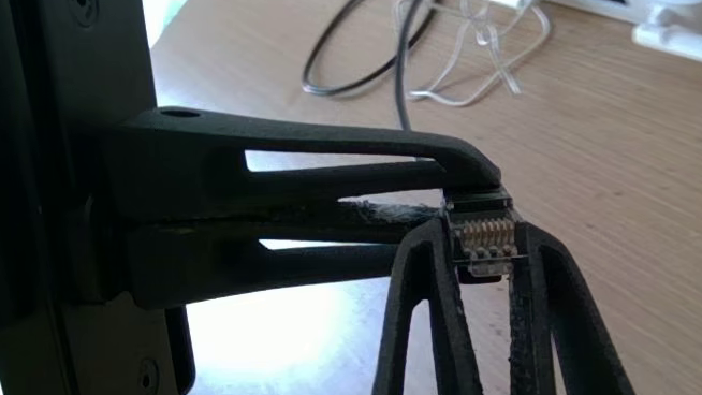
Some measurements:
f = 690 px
**Question:** Between the surface at <668, 224> and the surface at <418, 263>, what's closest to the camera? Use a full sentence.
**Answer:** Of the surface at <418, 263> and the surface at <668, 224>, the one nearer the lens is the surface at <418, 263>.

**Question:** What distance separates the surface at <543, 47> from the camera, in centimetres? Use a full sentence.
**Answer:** The surface at <543, 47> sits 52 cm from the camera.

**Question:** Let me know the depth of the surface at <685, 303>. Use centimetres. Use a full sentence.
**Answer:** The surface at <685, 303> appears at a camera distance of 34 cm.

**Question:** Camera-to-surface at <75, 114> range, in centimetres? Use a full sentence.
**Answer:** Along the camera's viewing axis, the surface at <75, 114> is 14 cm out.

